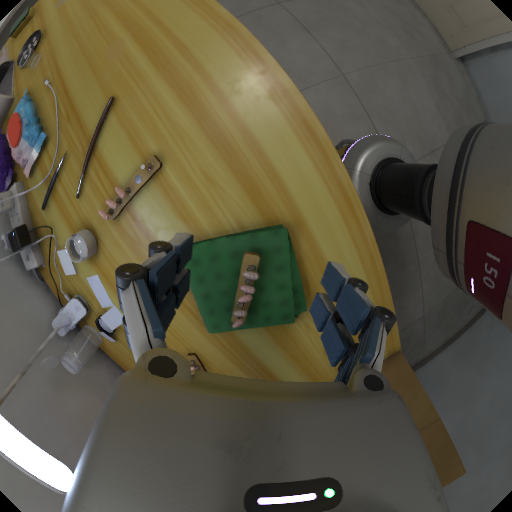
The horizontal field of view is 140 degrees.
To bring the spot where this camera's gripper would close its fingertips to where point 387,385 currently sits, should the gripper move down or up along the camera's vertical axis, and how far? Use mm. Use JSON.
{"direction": "down", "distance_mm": 22}

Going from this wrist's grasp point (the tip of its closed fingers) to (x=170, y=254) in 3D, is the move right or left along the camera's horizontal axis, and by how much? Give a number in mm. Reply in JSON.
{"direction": "left", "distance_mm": 47}

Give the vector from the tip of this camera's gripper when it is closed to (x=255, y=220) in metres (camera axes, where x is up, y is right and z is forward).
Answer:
(0.065, -0.001, 0.122)

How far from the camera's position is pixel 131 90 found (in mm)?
192

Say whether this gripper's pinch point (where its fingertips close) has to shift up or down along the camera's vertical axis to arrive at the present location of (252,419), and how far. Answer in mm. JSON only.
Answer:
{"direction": "down", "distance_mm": 16}

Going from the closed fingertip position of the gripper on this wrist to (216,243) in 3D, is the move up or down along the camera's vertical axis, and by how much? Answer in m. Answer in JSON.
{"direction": "up", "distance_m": 0.035}

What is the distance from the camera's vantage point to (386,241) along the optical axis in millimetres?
1058

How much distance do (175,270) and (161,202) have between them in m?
0.185

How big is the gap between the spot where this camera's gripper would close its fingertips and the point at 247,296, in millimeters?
114

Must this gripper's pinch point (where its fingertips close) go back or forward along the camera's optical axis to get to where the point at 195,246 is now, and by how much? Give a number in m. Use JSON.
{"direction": "forward", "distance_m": 0.122}

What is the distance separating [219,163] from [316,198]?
0.433 feet

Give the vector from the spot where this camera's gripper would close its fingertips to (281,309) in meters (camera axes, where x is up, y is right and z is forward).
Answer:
(-0.062, 0.038, 0.161)

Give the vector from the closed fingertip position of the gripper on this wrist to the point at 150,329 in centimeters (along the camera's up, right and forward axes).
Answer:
(-0.4, -3.4, -9.0)

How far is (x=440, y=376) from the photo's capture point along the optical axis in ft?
4.144

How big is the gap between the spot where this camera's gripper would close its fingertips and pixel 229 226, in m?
0.142

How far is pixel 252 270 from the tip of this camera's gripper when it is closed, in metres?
0.109

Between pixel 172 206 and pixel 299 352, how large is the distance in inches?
13.15

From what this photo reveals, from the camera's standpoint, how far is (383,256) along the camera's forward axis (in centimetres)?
109.4

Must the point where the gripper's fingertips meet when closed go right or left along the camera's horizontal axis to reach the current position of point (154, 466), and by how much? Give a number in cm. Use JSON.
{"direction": "left", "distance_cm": 1.9}

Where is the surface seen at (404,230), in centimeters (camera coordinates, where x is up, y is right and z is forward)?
(15.3, 89.1, 103.1)
